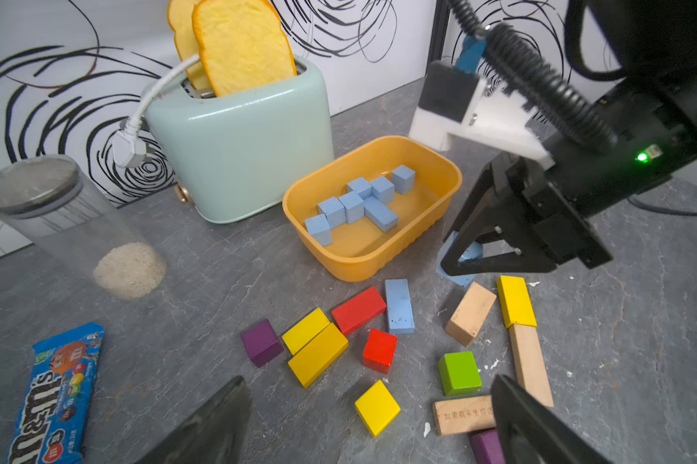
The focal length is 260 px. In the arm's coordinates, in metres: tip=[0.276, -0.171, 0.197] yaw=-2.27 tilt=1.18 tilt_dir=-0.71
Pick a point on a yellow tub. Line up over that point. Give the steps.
Yellow tub: at (362, 265)
Going straight down, the gripper lands at: (365, 435)
Error right in the image ≈ -0.005 m
Error up in the image ≈ 0.143 m
Image right, in the arm's axes = (cos(yaw), sin(yaw)) = (cos(-2.27), sin(-2.27)) = (-0.644, -0.765)
Image up, in the arm's axes = (-sin(yaw), cos(yaw)) = (0.765, -0.644)
Move = error right · image right + error up · image up = -0.005 · (-0.644, -0.765) + 0.143 · (0.765, -0.644) = (0.113, -0.088) m
New position = tip + move = (0.276, -0.171) + (0.113, -0.088) = (0.389, -0.259) m
Distance to move = √(0.113² + (-0.088)²) = 0.143 m
Lined up before the move (within 0.02 m)? 0.143 ≥ 0.02, so no
